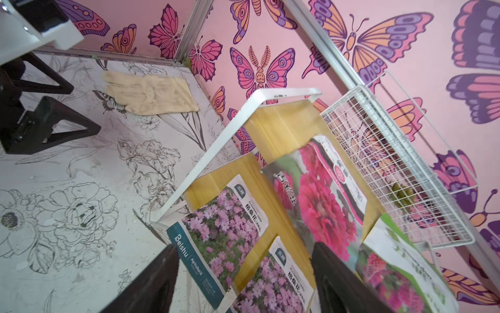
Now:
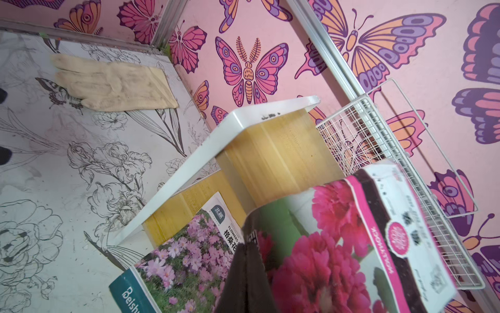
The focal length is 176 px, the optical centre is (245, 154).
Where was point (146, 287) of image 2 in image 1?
[190, 236]
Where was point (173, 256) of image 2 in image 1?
[207, 217]
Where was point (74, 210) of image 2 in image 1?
[125, 192]
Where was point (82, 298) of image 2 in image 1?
[134, 259]
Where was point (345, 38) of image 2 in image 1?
[345, 40]
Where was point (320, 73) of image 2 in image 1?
[324, 71]
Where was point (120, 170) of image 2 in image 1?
[156, 162]
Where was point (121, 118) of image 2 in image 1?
[155, 121]
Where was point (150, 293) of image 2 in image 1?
[193, 241]
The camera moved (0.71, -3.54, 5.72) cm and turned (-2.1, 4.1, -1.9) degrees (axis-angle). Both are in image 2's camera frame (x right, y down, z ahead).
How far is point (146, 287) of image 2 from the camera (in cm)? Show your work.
In image 1: (190, 236)
Lens distortion: small, but non-square pixels can throw off triangulation
Depth ≈ 18.6 cm
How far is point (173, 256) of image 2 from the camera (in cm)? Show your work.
In image 1: (207, 217)
Lens distortion: small, but non-square pixels can throw off triangulation
Depth ≈ 21.2 cm
